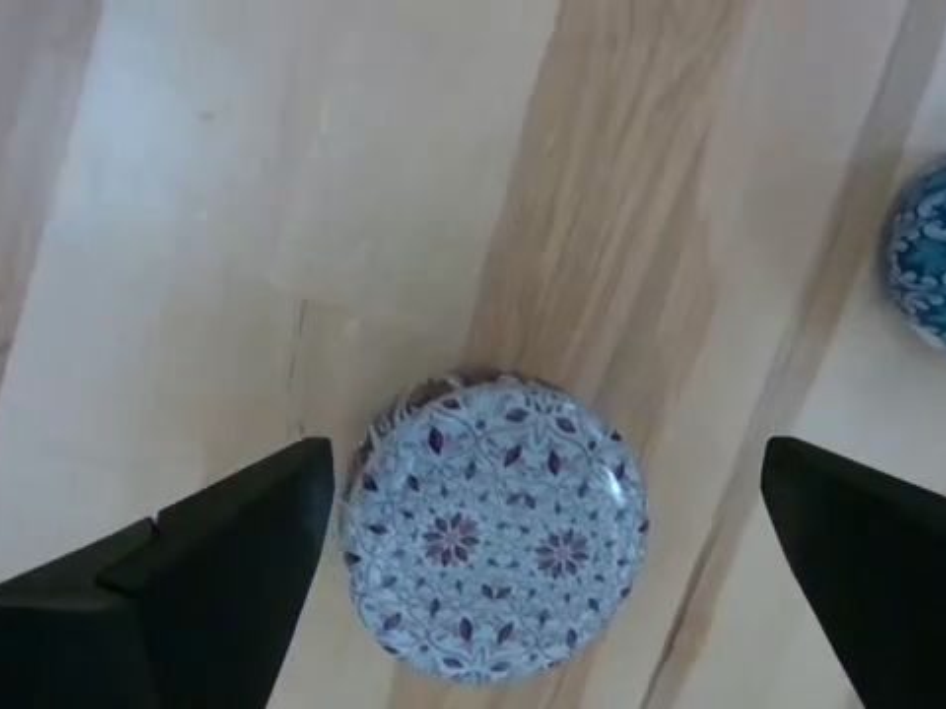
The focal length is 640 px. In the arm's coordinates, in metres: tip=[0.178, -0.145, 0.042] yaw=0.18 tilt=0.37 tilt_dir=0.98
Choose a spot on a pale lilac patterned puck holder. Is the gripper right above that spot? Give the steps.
Pale lilac patterned puck holder: at (497, 513)
Spot straight below the gripper: (542, 463)
Error right in the picture: about -0.008 m
Error up in the picture: about -0.009 m
Picture right, in the arm's axes = (cos(yaw), sin(yaw)) = (cos(0.18), sin(0.18)) = (0.984, 0.179)
Picture up, in the arm's axes = (-sin(yaw), cos(yaw)) = (-0.179, 0.984)
Move = error right * picture right + error up * picture up = -0.008 * (0.984, 0.179) + (-0.009) * (-0.179, 0.984) = (-0.006, -0.010) m
Goal = tip + move = (0.178, -0.145) + (-0.006, -0.010) = (0.172, -0.155) m
Distance to move = sqrt((-0.006)^2 + (-0.010)^2) = 0.012 m
Lined up (within 0.02 m)? 0.012 < 0.02, so yes
